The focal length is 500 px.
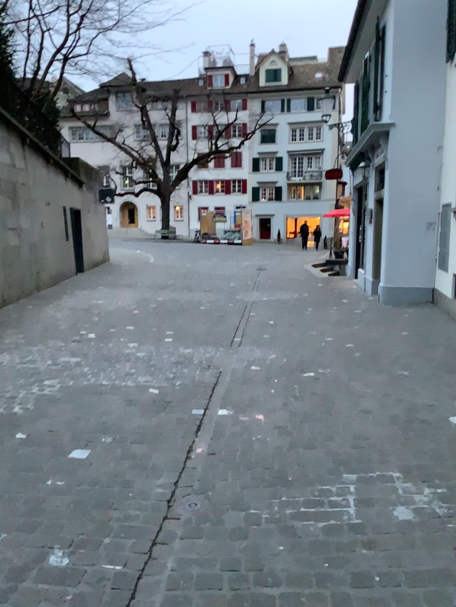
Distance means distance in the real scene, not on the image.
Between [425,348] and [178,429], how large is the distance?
275 cm

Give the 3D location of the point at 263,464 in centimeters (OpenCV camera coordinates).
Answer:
(21, 95, 281)

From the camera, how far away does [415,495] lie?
2367 millimetres

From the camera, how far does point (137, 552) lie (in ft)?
6.83

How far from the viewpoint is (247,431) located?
130 inches

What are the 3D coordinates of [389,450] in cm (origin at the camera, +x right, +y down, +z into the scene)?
(93, 89, 286)

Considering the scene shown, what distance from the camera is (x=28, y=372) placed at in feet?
14.9

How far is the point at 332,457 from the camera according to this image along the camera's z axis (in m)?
2.82

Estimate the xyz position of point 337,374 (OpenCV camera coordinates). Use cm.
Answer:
(96, 68, 434)

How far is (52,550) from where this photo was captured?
208cm

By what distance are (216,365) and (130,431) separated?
161cm

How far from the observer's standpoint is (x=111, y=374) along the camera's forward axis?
4.49 m

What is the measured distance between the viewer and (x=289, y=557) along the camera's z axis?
2.01 metres

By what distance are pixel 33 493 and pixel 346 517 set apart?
5.08 ft

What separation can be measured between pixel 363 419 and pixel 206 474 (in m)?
1.20

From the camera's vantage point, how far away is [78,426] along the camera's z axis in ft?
11.0

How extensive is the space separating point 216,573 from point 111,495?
796mm
